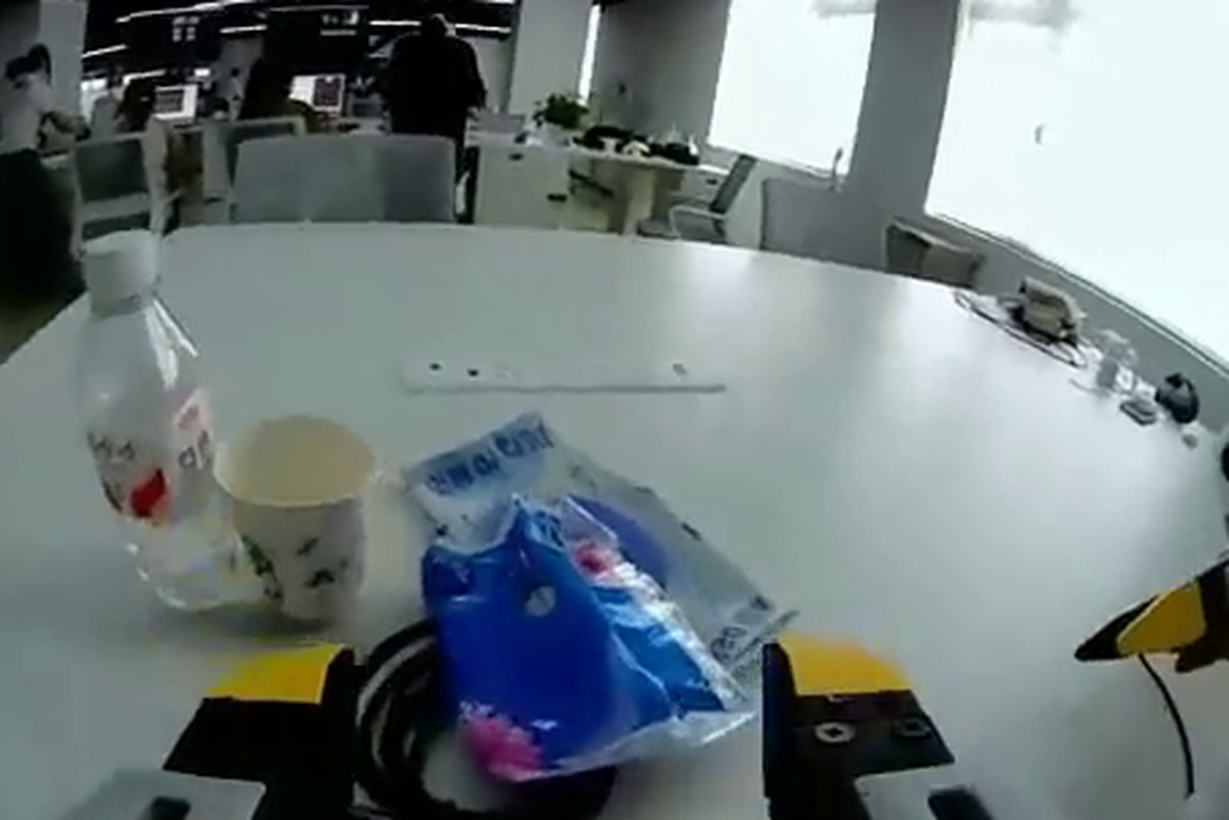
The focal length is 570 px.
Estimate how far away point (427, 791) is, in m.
0.166
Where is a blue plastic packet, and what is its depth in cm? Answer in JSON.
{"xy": [581, 674], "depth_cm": 18.5}
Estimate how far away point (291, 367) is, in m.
0.449
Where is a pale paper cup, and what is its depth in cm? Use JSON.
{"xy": [291, 473], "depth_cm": 22.7}
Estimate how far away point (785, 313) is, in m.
0.765
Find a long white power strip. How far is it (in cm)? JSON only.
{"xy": [424, 376], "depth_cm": 46.4}
